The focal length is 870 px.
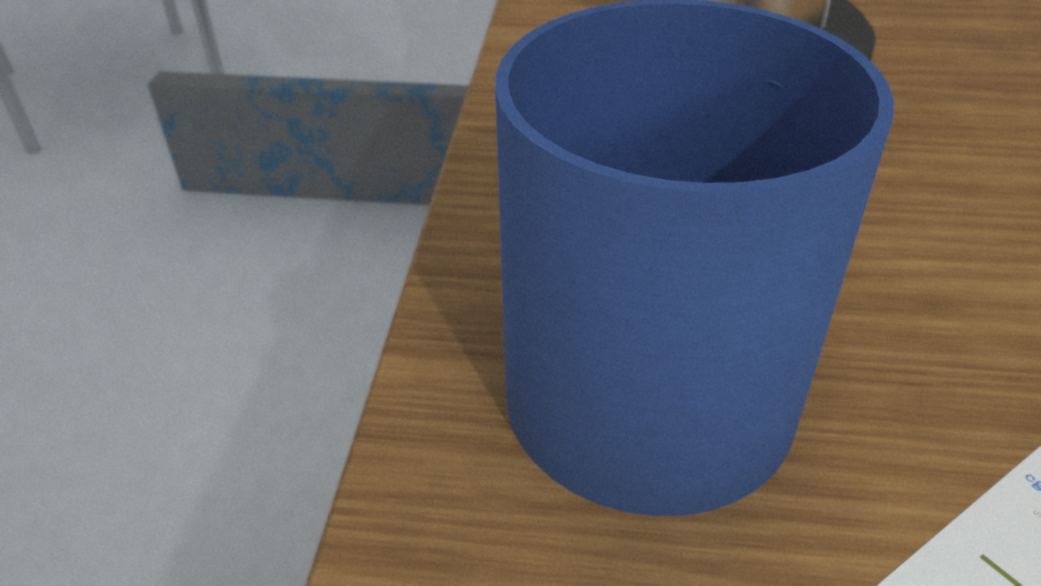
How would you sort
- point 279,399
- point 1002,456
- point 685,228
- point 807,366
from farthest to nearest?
point 279,399 > point 1002,456 > point 807,366 > point 685,228

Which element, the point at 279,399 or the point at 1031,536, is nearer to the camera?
the point at 1031,536

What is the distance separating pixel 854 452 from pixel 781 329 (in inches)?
3.01

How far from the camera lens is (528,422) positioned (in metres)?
0.239

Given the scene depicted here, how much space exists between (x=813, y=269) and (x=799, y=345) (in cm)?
2.5

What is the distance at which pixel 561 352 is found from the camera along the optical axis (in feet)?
0.680

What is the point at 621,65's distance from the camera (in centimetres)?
23.6

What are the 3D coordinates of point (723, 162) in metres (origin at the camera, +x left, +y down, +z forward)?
(-0.059, -0.038, 0.252)

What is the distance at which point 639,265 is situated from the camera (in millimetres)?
178

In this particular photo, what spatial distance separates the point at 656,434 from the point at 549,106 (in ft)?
0.293

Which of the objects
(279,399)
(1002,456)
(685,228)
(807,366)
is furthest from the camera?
(279,399)

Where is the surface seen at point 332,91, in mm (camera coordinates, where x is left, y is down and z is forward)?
(308, -328, 1421)

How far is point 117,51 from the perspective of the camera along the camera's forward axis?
2024 mm

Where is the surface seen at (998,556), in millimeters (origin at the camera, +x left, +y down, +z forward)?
(-122, 67, 223)

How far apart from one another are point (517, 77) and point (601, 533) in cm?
11.9

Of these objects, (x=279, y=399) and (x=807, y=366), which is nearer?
(x=807, y=366)

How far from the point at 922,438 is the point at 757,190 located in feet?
0.424

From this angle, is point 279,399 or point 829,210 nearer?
point 829,210

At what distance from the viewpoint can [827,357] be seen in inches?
10.88

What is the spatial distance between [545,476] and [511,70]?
0.111 metres

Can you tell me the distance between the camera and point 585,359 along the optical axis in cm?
20.3

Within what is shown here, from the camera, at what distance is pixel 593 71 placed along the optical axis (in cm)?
23.4

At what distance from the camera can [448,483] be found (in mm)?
242
